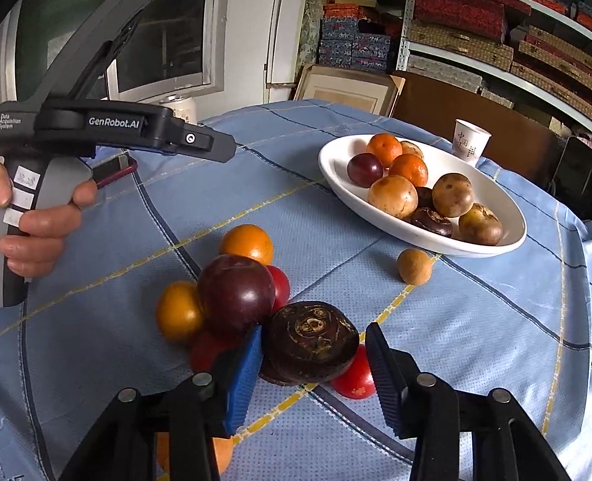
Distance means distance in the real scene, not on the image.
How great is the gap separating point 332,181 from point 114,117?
184 millimetres

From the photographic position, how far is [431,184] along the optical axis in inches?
12.51

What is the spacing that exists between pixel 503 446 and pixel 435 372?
110 mm

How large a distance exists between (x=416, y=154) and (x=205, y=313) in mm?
328

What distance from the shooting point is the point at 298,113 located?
0.565 m

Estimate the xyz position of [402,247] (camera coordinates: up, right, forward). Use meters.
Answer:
(-0.005, 0.094, 0.221)

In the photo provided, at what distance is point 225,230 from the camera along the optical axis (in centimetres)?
23.0

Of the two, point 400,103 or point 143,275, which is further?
point 400,103

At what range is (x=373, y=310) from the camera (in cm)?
17.0

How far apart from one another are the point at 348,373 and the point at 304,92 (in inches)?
66.22

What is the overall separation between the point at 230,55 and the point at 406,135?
1.193 metres

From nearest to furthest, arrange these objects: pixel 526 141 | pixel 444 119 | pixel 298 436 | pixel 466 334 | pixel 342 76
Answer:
pixel 298 436, pixel 466 334, pixel 526 141, pixel 444 119, pixel 342 76

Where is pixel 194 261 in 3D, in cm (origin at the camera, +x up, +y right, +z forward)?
(-1.6, -8.1, 20.0)

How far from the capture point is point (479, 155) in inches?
15.29

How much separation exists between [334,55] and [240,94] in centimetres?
65.1

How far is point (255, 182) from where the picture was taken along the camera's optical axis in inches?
11.82

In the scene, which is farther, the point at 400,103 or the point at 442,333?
the point at 400,103

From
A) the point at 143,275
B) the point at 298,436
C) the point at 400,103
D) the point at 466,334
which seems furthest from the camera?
the point at 400,103

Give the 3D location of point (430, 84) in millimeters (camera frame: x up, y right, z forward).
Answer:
(800, 646, 1029)

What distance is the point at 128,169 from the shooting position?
1.079ft

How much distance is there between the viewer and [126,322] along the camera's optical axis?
15.1cm

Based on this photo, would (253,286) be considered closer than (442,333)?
Yes

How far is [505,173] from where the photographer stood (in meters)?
0.415
